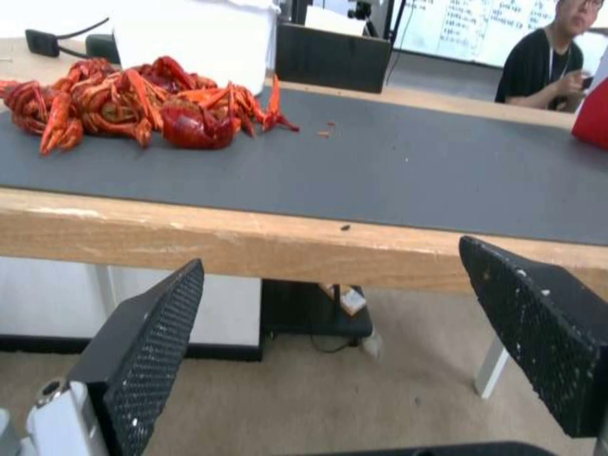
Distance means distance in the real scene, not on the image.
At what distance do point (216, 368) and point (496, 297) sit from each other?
42.49 inches

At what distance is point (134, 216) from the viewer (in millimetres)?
166

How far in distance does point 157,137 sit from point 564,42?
229.1 centimetres

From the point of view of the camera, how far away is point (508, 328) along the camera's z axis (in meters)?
0.091

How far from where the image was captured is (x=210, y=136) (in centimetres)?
24.5

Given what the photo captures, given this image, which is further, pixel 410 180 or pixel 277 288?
pixel 277 288

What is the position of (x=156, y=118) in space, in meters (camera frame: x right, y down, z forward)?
(-0.113, -0.070, 0.238)

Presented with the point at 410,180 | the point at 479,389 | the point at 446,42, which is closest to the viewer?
the point at 410,180

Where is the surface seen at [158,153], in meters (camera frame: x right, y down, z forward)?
(-0.108, -0.047, 0.230)

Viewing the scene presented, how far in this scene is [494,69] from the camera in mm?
2693

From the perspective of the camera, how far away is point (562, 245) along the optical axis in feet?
0.650

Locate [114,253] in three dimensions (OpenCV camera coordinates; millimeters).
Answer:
(-102, 7, 168)

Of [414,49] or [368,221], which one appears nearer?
[368,221]

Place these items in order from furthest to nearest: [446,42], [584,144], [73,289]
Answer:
[446,42] > [73,289] > [584,144]

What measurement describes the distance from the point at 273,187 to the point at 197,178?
0.051 metres

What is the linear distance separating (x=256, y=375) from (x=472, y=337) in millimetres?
938

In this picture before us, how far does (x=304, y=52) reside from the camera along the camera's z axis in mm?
596

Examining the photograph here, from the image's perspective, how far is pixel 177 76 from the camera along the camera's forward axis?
307mm

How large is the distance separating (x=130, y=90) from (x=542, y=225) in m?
0.320

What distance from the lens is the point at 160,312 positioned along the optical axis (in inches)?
3.50

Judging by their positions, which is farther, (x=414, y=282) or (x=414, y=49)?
(x=414, y=49)

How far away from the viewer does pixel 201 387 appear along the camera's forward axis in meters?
1.004

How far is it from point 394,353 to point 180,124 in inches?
45.25
